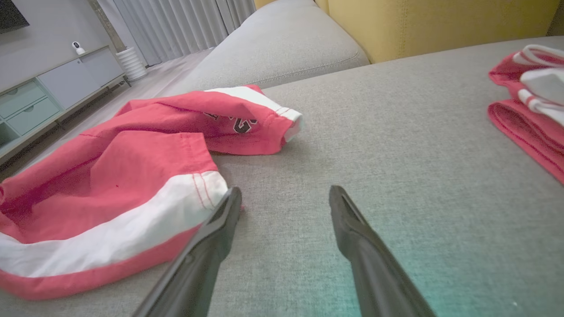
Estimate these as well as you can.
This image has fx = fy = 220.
Question: Tell me the distance from the camera to pixel (85,222).
Answer: about 16.3 centimeters

Question: what depth is pixel (524,270) at
Answer: about 9.0 centimeters

Question: What's the camera's distance to pixel (465,269)?
Answer: about 9.7 centimeters

Question: By how much does the camera's distance to pixel (78,113) exceed its distance to pixel (456,192)?
Answer: about 209.8 centimeters

Question: Depth to pixel (489,97), please.
Answer: about 18.9 centimeters

